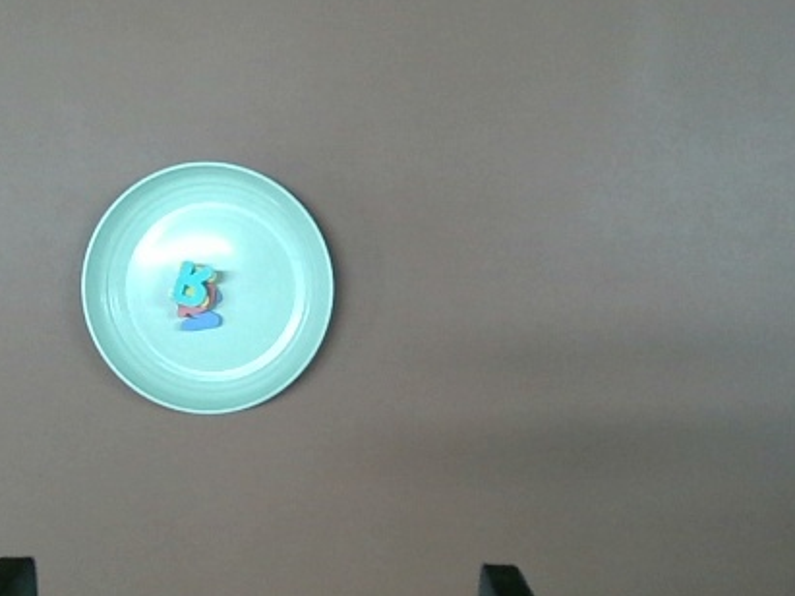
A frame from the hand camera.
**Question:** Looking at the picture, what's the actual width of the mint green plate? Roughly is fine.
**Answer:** 20 centimetres

